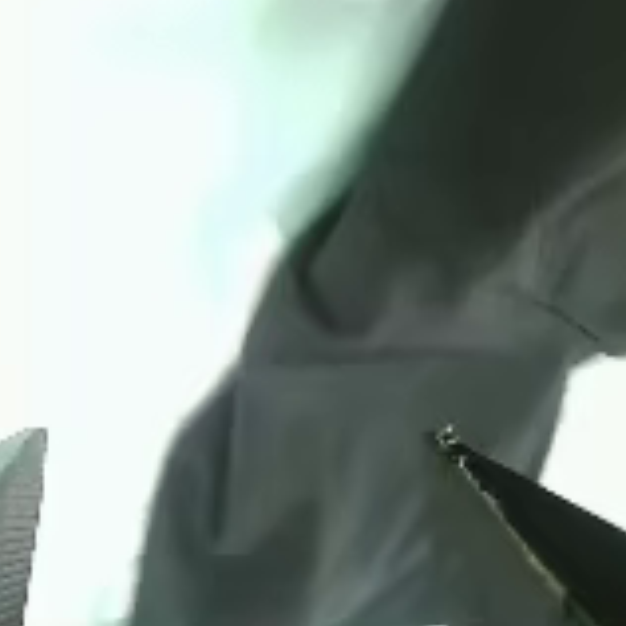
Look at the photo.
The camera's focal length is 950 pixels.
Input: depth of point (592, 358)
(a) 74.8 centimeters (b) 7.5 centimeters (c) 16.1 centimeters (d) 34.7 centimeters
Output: (d) 34.7 centimeters
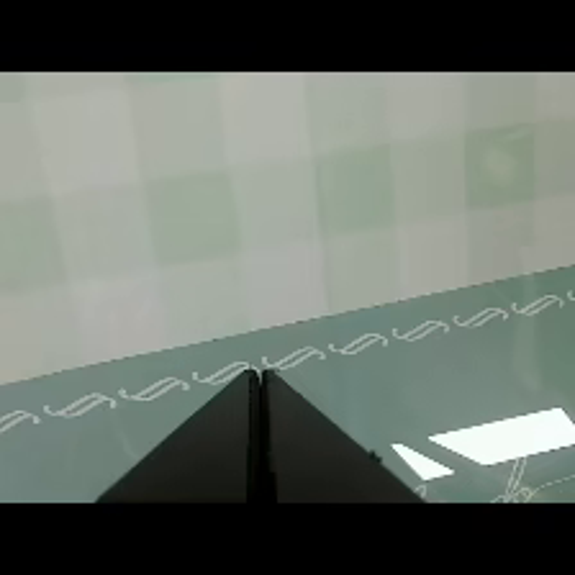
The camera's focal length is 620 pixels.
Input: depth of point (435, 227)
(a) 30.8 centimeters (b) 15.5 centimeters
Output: (a) 30.8 centimeters
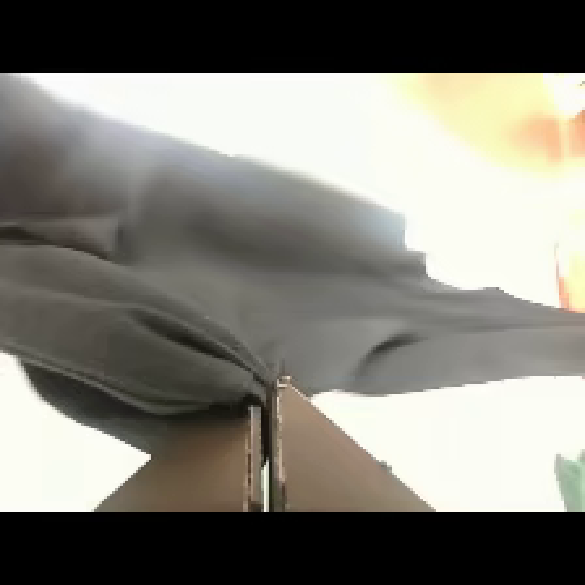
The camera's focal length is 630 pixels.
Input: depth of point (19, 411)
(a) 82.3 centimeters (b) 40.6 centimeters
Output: (b) 40.6 centimeters
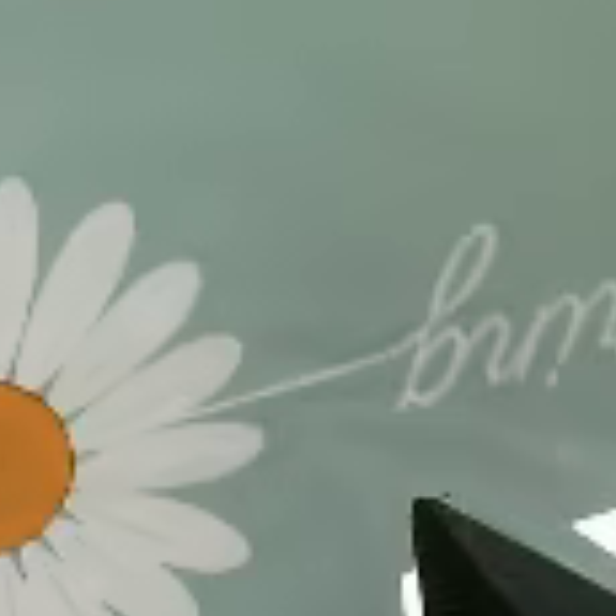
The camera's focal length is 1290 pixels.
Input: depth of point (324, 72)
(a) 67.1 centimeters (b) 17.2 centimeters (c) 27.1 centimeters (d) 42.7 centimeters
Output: (c) 27.1 centimeters
